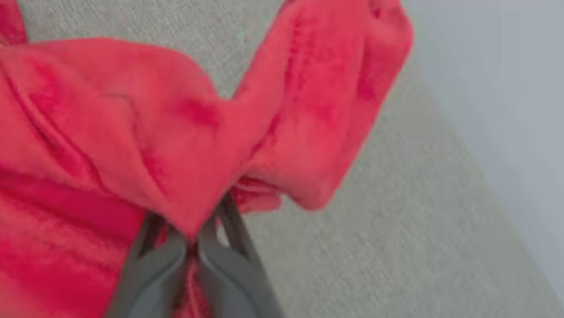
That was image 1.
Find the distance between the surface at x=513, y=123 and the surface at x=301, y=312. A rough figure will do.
Around 34 cm, point to point.
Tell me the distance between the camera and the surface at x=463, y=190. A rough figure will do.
37 cm.
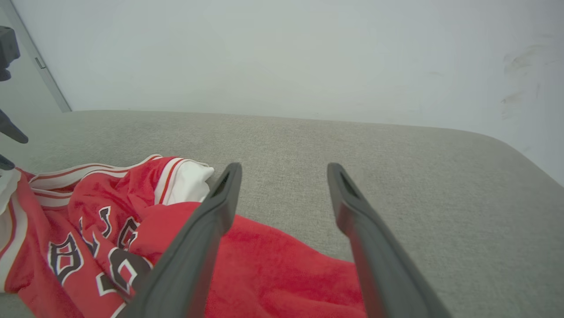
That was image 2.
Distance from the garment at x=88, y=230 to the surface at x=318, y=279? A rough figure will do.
roughly 21 cm
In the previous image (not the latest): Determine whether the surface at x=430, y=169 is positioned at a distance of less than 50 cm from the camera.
yes
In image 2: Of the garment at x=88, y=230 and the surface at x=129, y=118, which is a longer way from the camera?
Farther: the surface at x=129, y=118
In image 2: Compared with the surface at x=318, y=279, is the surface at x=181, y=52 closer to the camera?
no
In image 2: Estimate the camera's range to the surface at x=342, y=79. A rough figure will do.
Maybe 56 cm.
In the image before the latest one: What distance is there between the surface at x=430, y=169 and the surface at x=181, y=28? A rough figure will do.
21 cm
